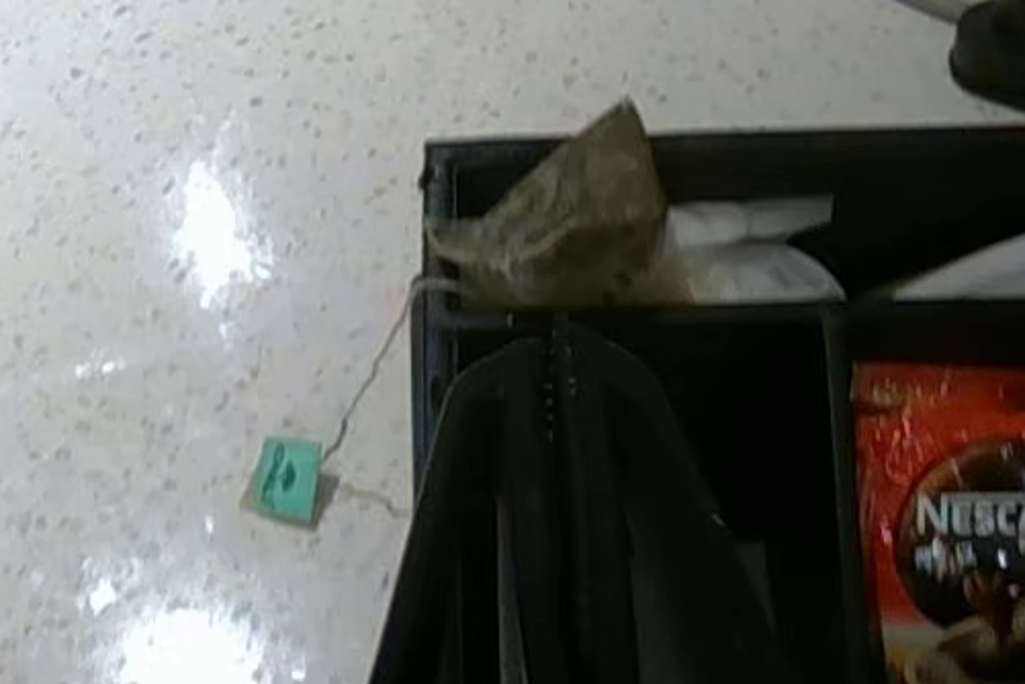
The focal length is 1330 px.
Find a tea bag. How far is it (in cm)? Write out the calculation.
Pixel: (551, 248)
Opposite edges: (467, 298), (658, 179)
Size in the image = sqrt((658 - 467)^2 + (298 - 179)^2) = 225 px
Actual size: about 4.4 cm
Distance from the camera = focal length * actual size / size in the image = 1330 * 4.4 / 225 = 26.0 cm
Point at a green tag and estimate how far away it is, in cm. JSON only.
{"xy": [287, 463], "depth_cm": 33.7}
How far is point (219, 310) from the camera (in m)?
0.365
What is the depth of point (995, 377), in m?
0.282
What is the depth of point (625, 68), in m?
0.402
